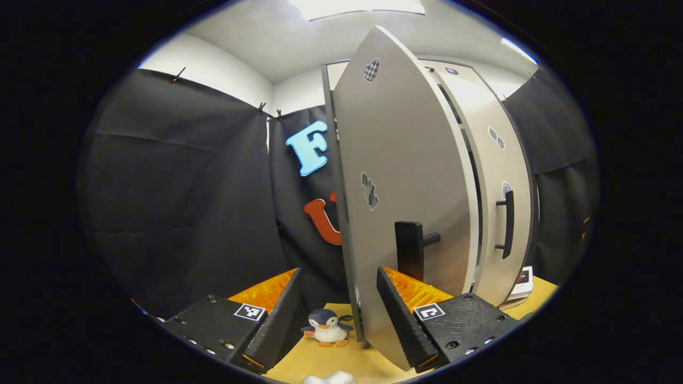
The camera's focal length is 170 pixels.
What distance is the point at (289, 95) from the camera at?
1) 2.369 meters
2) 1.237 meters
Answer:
2
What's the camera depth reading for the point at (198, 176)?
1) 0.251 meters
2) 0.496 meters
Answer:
2
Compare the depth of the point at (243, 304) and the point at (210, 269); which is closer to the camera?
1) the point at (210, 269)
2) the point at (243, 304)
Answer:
2
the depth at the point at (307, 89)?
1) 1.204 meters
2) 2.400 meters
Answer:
1
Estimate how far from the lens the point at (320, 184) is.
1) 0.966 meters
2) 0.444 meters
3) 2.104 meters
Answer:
1
